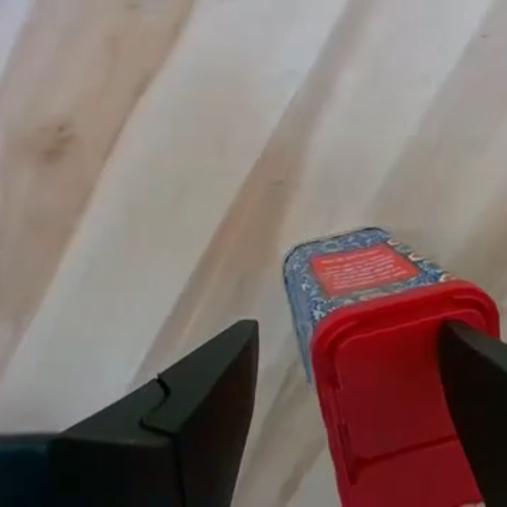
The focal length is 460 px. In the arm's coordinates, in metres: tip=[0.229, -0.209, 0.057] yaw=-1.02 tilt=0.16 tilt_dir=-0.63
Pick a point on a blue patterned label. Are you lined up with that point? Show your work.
Blue patterned label: pixel (351, 268)
Where the gripper would land: (351, 337)
Gap right in the image ≈ 0.007 m
Gap up in the image ≈ 0.009 m
Image right, in the arm's axes = (cos(yaw), sin(yaw)) = (cos(-1.02), sin(-1.02)) = (0.523, -0.852)
Image up, in the arm's axes = (-sin(yaw), cos(yaw)) = (0.852, 0.523)
Move = gap right * image right + gap up * image up = 0.007 * (0.523, -0.852) + 0.009 * (0.852, 0.523) = (0.011, -0.001) m
Goal = tip + move = (0.229, -0.209) + (0.011, -0.001) = (0.240, -0.210) m
Distance to move = sqrt(0.011^2 + (-0.001)^2) = 0.011 m
Lined up (within 0.02 m)? 0.011 < 0.02, so yes
